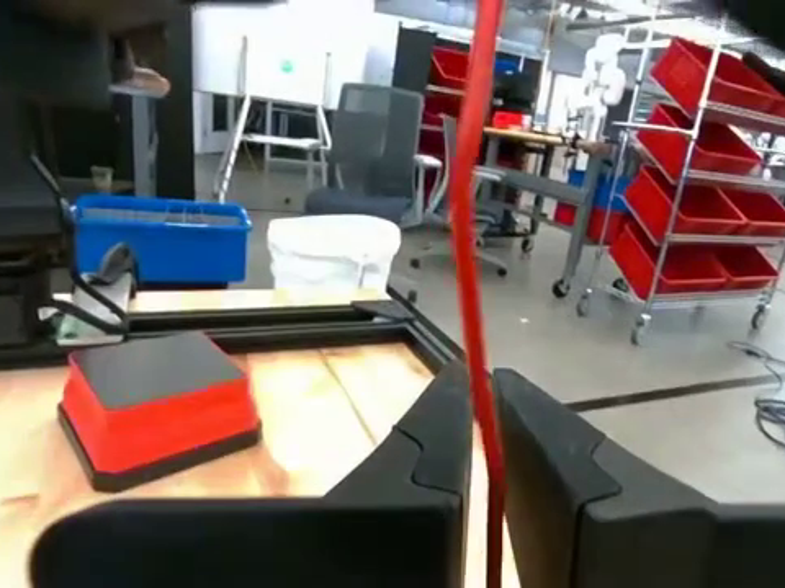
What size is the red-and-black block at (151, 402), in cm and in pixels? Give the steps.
True size ≈ 12.4 cm
Edge pixels: (66, 431), (245, 372)
Apparent size = √((245 - 66)² + (431 - 372)²) = 188 px
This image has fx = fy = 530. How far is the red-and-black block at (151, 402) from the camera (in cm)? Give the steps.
Distance = focal length · true size / apparent size = 530 · 12.4 / 188 = 35.0 cm
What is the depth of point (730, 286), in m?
3.087
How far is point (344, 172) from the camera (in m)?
3.024
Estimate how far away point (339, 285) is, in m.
1.620
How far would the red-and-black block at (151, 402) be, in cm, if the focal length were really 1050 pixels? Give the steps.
Distance = focal length · true size / apparent size = 1050 · 12.4 / 188 = 69.3 cm
